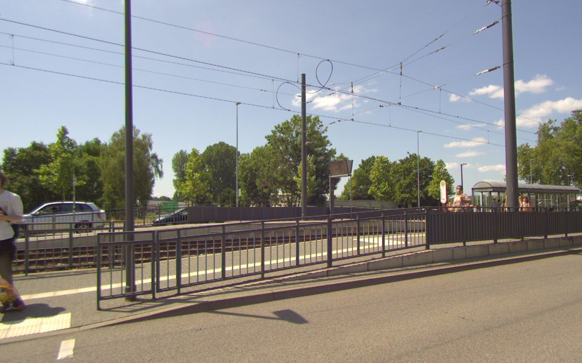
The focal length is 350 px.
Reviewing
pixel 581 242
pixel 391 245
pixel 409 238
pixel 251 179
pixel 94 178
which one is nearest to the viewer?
pixel 391 245

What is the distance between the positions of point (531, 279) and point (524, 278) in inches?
7.4

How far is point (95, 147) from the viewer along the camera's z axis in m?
68.3

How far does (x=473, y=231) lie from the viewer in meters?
9.18

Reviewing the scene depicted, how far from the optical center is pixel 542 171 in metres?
66.6

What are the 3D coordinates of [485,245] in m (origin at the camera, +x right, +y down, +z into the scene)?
(5.06, 1.59, 9.18)

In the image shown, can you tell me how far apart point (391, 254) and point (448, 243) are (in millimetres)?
2088

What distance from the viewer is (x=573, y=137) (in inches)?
2663

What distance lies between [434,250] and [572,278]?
252 cm

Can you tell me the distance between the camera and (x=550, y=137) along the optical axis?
67468 mm

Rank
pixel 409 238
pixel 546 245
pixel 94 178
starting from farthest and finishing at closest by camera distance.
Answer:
pixel 94 178 > pixel 546 245 > pixel 409 238

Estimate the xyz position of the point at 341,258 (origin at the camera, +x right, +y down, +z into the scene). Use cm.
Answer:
(100, 148, 698)

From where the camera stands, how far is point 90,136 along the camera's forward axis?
70817mm

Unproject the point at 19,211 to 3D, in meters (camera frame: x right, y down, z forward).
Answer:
(-3.78, 0.40, 4.91)

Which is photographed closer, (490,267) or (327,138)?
(490,267)

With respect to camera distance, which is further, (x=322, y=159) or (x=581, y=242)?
(x=322, y=159)

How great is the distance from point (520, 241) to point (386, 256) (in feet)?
17.8

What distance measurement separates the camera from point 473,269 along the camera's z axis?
7.36 meters

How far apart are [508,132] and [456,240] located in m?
4.14

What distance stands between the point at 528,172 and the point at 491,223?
73563mm

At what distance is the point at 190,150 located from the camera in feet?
122

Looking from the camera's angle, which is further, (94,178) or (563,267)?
(94,178)

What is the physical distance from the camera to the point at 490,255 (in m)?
8.59
